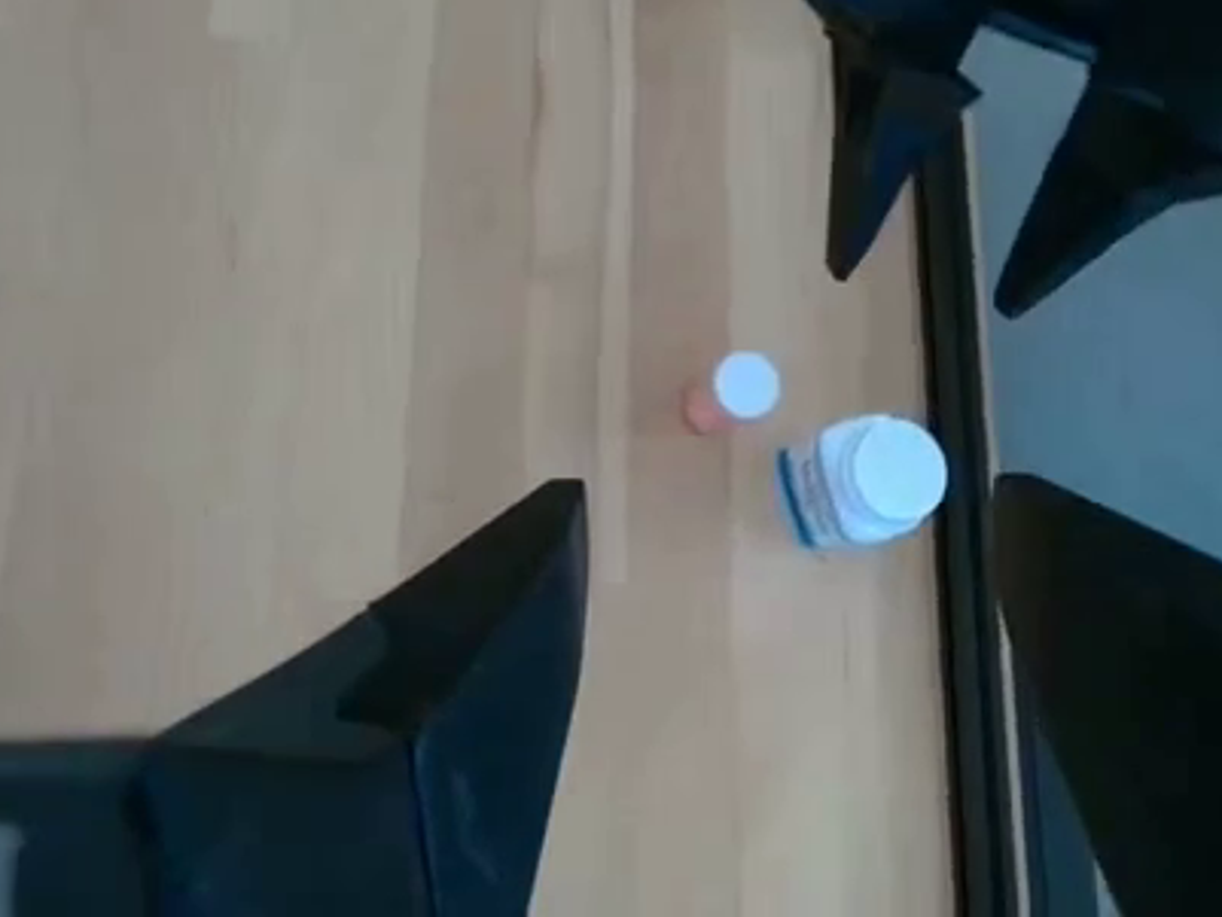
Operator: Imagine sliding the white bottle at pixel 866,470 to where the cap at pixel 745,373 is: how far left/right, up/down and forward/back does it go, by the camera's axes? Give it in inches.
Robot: left by 1.8; up by 1.4; forward by 0.7
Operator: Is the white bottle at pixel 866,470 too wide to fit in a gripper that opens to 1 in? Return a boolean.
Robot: True
